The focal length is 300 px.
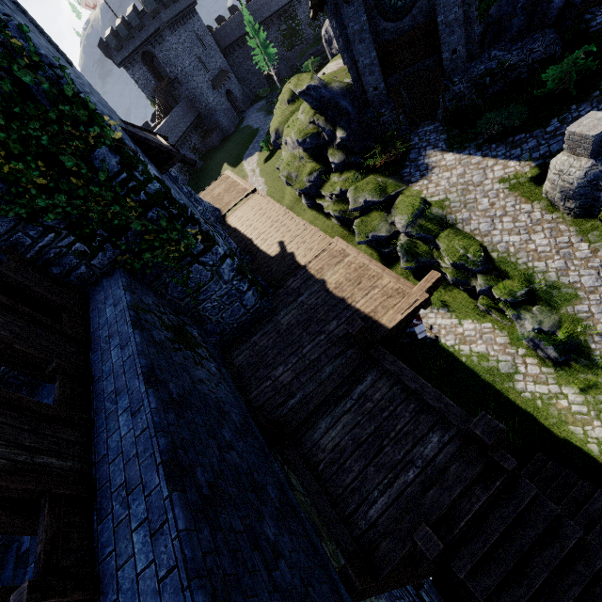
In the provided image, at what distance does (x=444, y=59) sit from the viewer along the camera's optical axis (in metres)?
14.7

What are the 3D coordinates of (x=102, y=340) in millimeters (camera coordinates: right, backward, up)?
(-3542, -5359, -712)

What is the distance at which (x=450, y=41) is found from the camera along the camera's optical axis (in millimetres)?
14102

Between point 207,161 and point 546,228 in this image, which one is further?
point 207,161

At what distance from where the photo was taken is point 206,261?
26.8 feet

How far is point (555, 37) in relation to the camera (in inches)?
518

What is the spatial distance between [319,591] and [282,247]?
9886 millimetres

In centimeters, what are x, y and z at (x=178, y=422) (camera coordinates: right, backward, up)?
(-158, -387, -156)

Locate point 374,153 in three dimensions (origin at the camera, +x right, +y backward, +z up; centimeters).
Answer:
(409, -1666, 815)

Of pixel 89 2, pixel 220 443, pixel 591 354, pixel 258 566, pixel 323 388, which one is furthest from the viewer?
pixel 89 2

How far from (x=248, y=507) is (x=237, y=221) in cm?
1322

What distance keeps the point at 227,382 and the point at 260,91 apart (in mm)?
56908

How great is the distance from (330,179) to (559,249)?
12.3 meters

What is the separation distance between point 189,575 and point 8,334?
4.03m

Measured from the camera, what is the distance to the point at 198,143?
46750 mm

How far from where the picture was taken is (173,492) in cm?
288

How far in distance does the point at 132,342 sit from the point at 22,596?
3.06 metres

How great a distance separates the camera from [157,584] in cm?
242

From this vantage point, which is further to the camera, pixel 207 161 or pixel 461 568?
pixel 207 161

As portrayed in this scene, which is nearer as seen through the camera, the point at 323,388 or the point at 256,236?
the point at 323,388

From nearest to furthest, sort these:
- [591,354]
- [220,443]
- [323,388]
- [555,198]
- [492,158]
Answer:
[220,443], [323,388], [591,354], [555,198], [492,158]

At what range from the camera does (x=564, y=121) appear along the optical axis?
483 inches

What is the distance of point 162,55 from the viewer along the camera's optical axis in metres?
41.5
